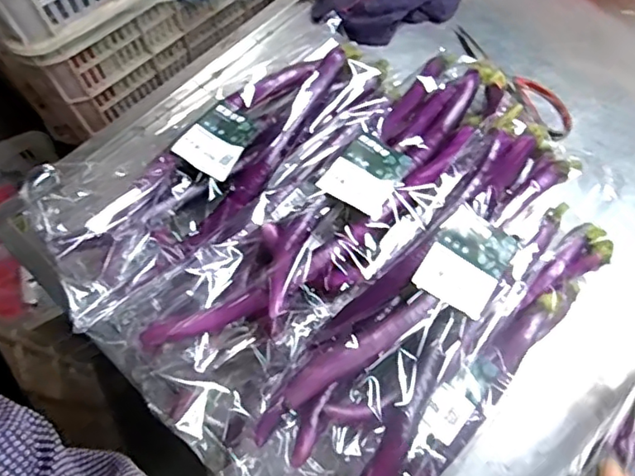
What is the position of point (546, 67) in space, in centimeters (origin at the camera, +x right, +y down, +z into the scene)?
(28.9, -21.4, 67.9)

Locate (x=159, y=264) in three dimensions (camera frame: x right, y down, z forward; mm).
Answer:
(-147, 24, 556)

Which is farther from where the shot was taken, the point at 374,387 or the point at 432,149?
the point at 432,149

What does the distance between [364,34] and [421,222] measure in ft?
0.988

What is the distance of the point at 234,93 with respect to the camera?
626 mm

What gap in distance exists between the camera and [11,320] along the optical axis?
1.095 meters

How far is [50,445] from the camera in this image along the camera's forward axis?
13.69 inches

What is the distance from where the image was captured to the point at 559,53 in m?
0.682

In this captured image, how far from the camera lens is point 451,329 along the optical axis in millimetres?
444

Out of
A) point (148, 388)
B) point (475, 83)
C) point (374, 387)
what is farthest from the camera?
point (475, 83)

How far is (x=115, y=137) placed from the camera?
647 millimetres

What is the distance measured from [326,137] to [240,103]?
0.102 m

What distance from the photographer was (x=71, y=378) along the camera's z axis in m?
1.265

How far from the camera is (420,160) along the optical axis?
0.569 meters

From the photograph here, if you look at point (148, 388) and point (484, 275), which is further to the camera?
point (148, 388)

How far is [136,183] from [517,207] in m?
0.347

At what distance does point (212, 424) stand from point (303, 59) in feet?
1.371

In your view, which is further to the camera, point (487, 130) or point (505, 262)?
point (487, 130)

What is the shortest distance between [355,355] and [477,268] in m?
0.124

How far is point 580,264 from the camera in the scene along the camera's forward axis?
54.2 centimetres

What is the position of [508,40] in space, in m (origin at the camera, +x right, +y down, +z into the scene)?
(0.244, -0.253, 0.695)

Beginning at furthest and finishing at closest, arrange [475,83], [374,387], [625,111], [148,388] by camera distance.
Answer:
[625,111], [475,83], [148,388], [374,387]

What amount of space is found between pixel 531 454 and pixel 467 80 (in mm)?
381
